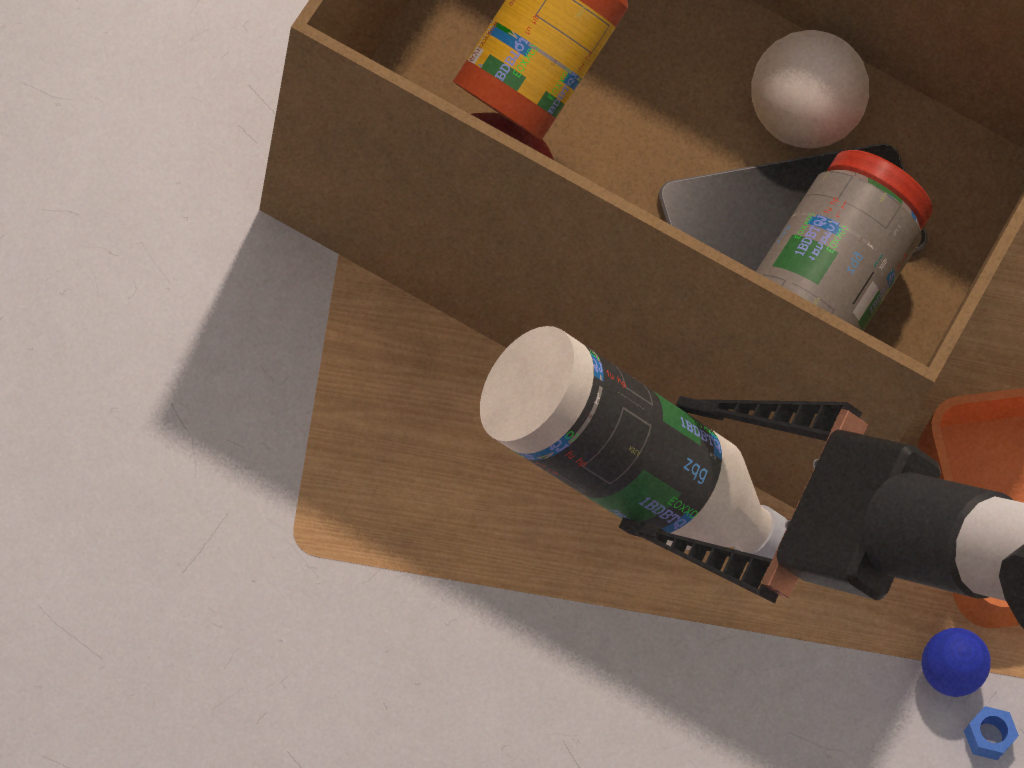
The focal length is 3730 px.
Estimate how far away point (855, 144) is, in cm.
231.0
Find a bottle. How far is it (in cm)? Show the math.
Location: (623, 444)
Opposite edges: (603, 507), (671, 403)
Apparent span = √((671 - 603)² + (507 - 403)²) = 124 px
Actual span ≈ 6.5 cm
Depth = focal length × actual span / apparent span = 3730 × 6.5 / 124 = 195.5 cm
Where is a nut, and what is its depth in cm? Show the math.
Location: (996, 720)
Opposite edges: (972, 753), (1009, 712)
Apparent span = √((1009 - 972)² + (753 - 712)²) = 55 px
Actual span ≈ 3.3 cm
Depth = focal length × actual span / apparent span = 3730 × 3.3 / 55 = 223.8 cm
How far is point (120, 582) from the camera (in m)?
2.126
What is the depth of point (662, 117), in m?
2.299
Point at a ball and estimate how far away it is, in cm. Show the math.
Location: (956, 662)
Opposite edges: (922, 662), (990, 662)
Apparent span = 990 - 922 = 68 px
Actual span ≈ 3.9 cm
Depth = focal length × actual span / apparent span = 3730 × 3.9 / 68 = 213.9 cm
